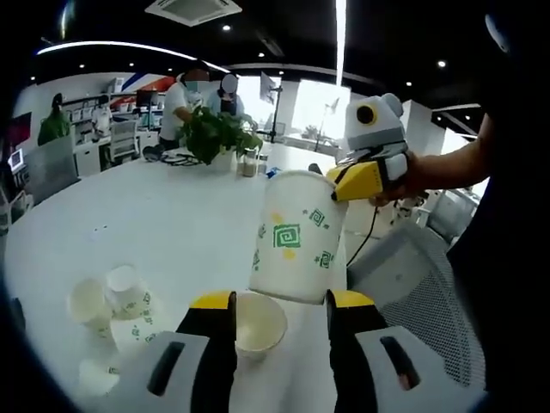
After turning this image a quarter turn clockwise, is the paper cup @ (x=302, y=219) above or below the plant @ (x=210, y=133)?
[A] below
[B] above
Answer: A
With two side-by-side cameras at this spot, which would have the bigger pixel offset between views: the paper cup or the plant?
[A] the plant
[B] the paper cup
Answer: B
Advising a photographer using on-camera flash on two matching objects: which risks being underexposed, the plant or the paper cup?
[A] the paper cup
[B] the plant
Answer: B
Cropping away the lower part of the picture bit by bit, which of the paper cup or the plant is the last to remain?
[A] the plant
[B] the paper cup
Answer: A
To carry something from the paper cup over to the plant, which direction in the camera image does the arm travel, right or left?
[A] right
[B] left
Answer: B
Does a band rising from the image's bottom edge touch the paper cup before it touches the plant?
[A] no
[B] yes
Answer: B
